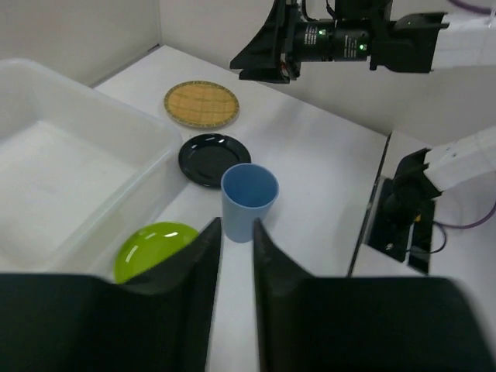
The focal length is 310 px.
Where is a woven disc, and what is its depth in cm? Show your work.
Pixel: (195, 104)
Endpoints: (164, 104), (238, 104)
Apparent span = 238 - 164 = 74 px
Actual span ≈ 17.6 cm
Distance from the camera = focal length · actual span / apparent span = 310 · 17.6 / 74 = 73.7 cm
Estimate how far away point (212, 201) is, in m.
0.577
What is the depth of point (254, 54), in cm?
45.4
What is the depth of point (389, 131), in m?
0.803
